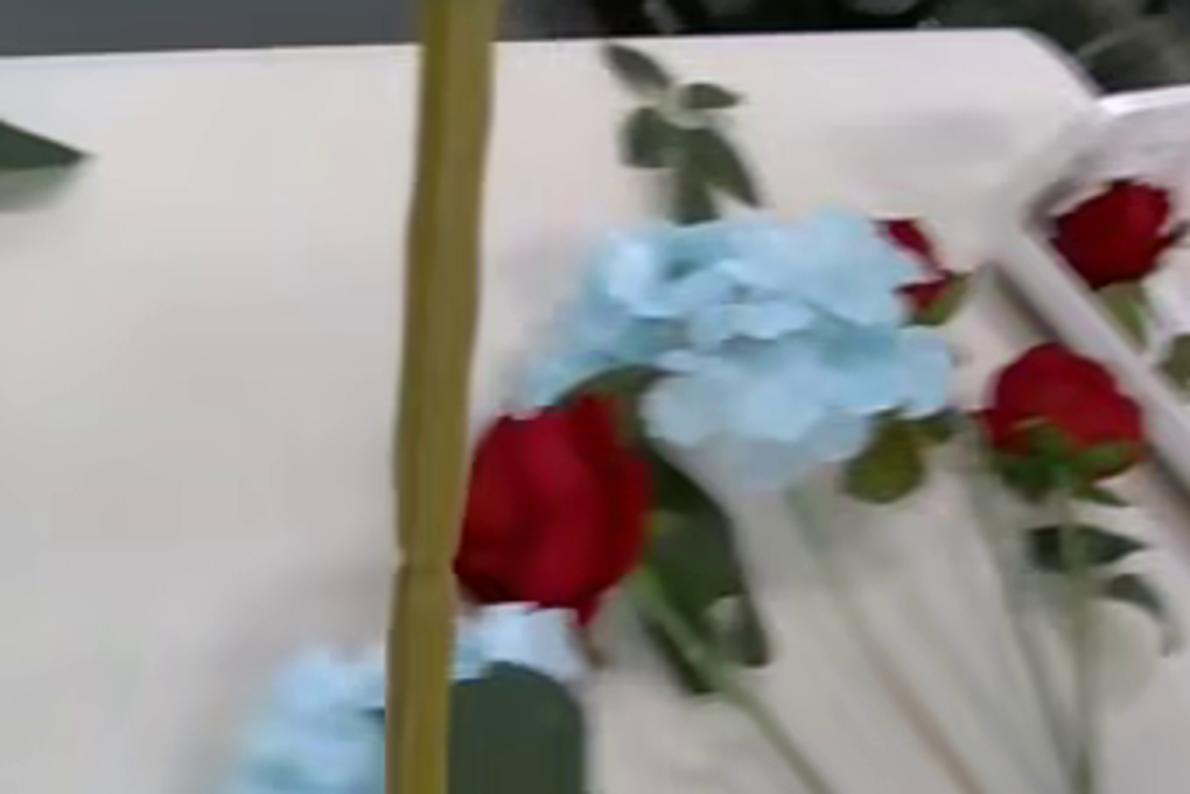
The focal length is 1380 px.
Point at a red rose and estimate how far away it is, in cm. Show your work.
Position in the image: (1125, 232)
Edges: (1069, 265), (1171, 204)
Apparent size = sqrt((1171 - 1069)**2 + (265 - 204)**2) = 119 px
True size ~ 7.4 cm
Distance = focal length * true size / apparent size = 1380 * 7.4 / 119 = 85.8 cm
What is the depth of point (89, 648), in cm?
40.3
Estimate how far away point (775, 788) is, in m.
0.508
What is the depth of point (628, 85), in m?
0.774
